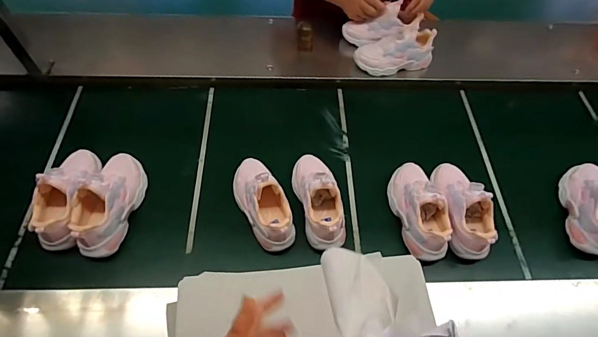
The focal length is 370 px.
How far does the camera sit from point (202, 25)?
1.31 m

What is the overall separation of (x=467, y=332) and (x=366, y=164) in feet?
1.35

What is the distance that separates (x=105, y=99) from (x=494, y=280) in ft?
2.95

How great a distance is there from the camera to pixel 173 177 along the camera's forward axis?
2.540 ft

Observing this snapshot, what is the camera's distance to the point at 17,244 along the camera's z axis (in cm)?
68.7

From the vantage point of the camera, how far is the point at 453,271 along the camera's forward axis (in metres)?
0.74

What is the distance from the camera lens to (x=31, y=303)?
855mm

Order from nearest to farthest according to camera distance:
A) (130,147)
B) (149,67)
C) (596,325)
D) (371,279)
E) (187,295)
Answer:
(371,279) < (187,295) < (596,325) < (130,147) < (149,67)

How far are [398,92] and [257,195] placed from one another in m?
0.49

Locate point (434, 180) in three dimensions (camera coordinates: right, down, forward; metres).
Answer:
(0.276, 0.024, 0.756)

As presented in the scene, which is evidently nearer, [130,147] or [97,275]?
[97,275]

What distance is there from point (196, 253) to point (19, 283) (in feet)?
1.02

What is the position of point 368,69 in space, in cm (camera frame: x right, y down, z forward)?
(17.1, -24.4, 91.3)

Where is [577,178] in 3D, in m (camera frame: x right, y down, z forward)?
(0.574, 0.021, 0.769)

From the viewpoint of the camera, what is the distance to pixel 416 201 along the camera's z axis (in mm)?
670

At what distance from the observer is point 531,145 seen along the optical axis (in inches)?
33.51

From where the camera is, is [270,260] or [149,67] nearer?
[270,260]

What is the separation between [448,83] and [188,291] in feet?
2.59

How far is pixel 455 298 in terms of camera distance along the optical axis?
0.64 m

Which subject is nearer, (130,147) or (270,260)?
(270,260)

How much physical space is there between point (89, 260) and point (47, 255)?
0.244ft

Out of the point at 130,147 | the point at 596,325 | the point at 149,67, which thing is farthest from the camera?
the point at 149,67

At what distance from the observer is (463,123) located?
888 mm
